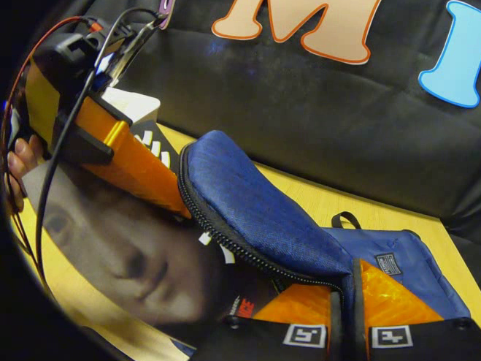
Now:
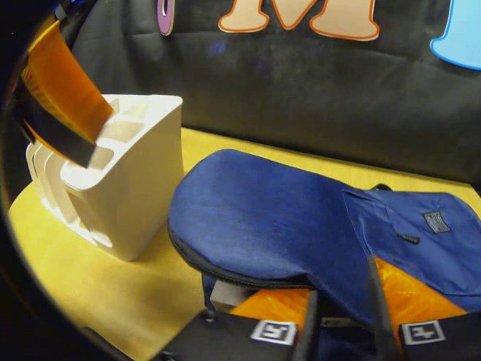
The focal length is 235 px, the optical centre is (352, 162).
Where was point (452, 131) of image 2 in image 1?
[428, 165]
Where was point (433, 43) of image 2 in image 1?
[422, 75]
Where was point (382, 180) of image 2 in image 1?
[349, 207]
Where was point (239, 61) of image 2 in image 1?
[225, 68]
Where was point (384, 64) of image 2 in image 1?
[368, 91]
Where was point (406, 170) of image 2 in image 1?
[377, 199]
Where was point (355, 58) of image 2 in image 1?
[340, 80]
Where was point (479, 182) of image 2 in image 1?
[448, 217]
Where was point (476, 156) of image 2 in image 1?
[449, 192]
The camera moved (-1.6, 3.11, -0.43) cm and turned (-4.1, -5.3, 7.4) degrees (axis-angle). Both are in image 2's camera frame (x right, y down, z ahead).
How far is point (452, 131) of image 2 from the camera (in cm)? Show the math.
Same point in image 1: (428, 165)
Lens distortion: too large to triangulate
Estimated depth ≈ 57.5 cm
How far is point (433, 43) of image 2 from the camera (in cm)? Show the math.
Same point in image 1: (422, 75)
Lens distortion: too large to triangulate
Estimated depth ≈ 46.1 cm
